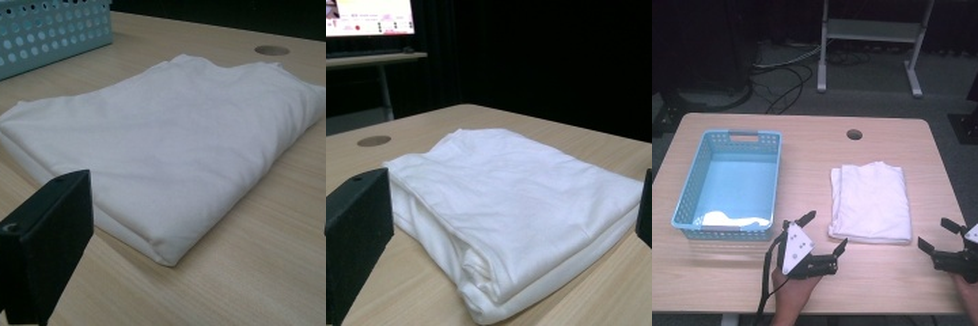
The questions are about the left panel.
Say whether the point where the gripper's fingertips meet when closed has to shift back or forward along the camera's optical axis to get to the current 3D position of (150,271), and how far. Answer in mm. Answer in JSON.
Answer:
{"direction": "forward", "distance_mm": 38}

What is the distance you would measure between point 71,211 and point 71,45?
0.41 meters

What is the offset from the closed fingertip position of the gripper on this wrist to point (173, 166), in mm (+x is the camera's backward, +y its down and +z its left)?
(-79, -4, 9)

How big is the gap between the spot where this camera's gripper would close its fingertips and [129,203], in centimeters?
6.1

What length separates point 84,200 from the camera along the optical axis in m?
0.08

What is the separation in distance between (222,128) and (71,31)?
30.1 cm

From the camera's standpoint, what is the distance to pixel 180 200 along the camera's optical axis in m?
0.16

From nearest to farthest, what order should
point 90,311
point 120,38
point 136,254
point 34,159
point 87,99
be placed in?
point 90,311 < point 136,254 < point 34,159 < point 87,99 < point 120,38

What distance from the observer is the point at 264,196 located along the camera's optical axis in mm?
186

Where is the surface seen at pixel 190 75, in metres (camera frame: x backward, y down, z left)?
(-0.295, -0.088, -0.028)

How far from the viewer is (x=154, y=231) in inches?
5.70

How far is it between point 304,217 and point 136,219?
99mm

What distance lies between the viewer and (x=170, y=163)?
194mm

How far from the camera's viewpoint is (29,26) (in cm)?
36.7

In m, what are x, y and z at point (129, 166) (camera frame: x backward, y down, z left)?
(-0.193, 0.002, 0.021)

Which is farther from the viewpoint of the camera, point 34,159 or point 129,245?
point 34,159

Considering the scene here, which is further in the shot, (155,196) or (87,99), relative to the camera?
(87,99)

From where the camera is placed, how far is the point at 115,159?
201 millimetres

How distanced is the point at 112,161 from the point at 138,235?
6.5cm

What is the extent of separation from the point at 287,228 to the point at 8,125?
209 millimetres

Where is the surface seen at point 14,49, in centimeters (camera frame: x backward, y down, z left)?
(-36.5, -13.7, 17.9)

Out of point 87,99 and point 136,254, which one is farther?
point 87,99

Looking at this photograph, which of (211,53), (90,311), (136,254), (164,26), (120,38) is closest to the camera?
(90,311)

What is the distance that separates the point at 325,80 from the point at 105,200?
0.29 m

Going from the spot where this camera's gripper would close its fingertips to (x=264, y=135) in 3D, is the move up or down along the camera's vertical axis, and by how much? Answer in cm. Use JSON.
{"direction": "up", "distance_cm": 2.6}

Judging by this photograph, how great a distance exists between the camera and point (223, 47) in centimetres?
44.1

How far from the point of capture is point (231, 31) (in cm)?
51.2
